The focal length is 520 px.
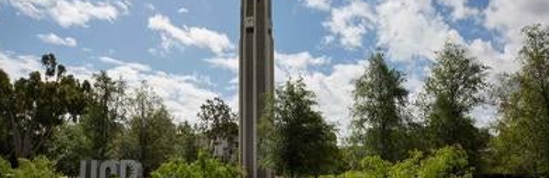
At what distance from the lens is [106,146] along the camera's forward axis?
4698 centimetres

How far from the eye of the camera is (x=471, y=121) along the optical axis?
31350 millimetres

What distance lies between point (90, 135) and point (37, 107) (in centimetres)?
1496

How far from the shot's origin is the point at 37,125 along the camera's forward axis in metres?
62.2

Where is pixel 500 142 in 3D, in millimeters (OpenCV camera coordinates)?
(12941, 3061, 30078)

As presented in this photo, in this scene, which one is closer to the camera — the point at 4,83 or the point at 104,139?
the point at 104,139

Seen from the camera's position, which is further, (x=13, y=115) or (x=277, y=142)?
(x=13, y=115)

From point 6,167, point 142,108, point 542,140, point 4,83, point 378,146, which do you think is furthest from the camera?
point 4,83

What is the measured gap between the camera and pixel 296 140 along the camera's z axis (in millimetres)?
33715

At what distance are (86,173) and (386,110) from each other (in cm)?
1952

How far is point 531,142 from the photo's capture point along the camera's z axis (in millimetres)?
27326

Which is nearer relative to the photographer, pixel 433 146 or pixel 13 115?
pixel 433 146

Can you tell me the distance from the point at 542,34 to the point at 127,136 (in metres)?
32.4

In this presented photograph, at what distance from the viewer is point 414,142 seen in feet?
111

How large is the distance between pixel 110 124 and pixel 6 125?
23.9 meters

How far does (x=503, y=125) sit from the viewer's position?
3117cm

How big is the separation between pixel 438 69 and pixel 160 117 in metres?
24.2

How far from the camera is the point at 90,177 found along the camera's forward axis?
1245 inches

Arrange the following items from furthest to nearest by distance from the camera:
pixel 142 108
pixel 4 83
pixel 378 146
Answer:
pixel 4 83 → pixel 142 108 → pixel 378 146

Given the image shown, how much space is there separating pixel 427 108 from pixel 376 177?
2055 cm

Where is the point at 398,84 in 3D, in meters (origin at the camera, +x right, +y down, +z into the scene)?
(8.27, -0.28, 35.03)

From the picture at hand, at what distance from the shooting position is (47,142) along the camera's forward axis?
62.8 m

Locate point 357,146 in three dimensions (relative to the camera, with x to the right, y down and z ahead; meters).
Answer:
(5.56, 3.87, 34.96)
